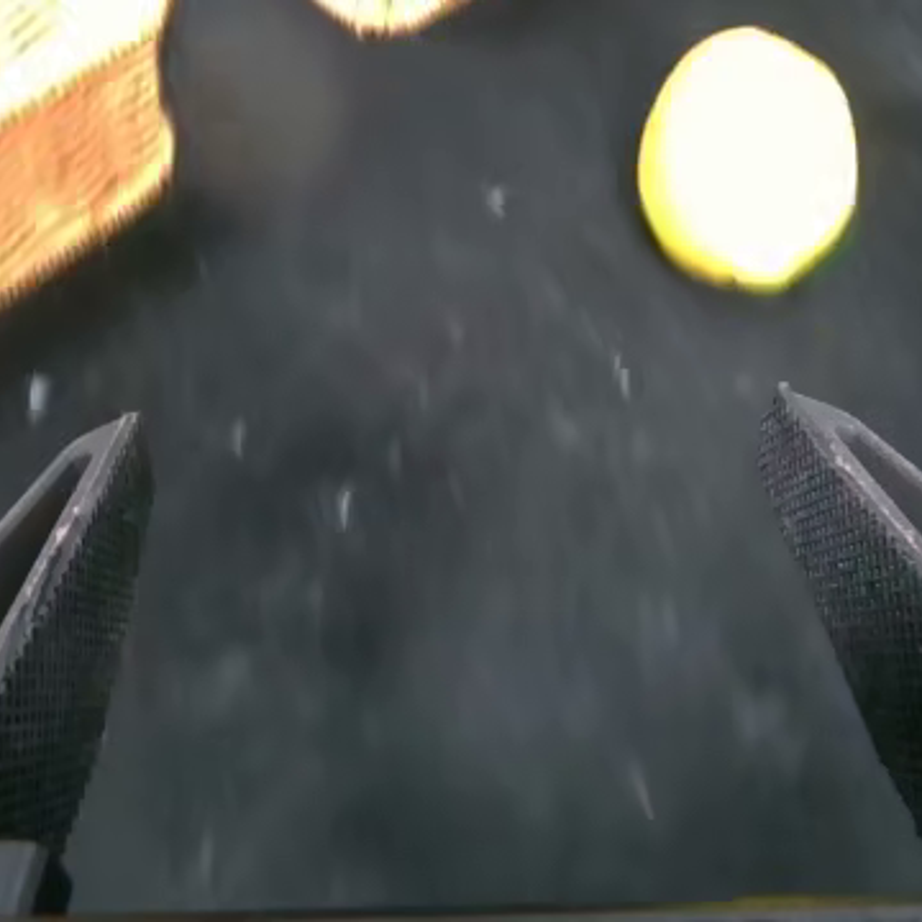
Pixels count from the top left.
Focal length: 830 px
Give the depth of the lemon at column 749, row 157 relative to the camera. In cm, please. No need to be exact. Seen from the camera, the lemon at column 749, row 157 lies at a depth of 26 centimeters.
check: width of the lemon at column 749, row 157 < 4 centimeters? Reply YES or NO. NO
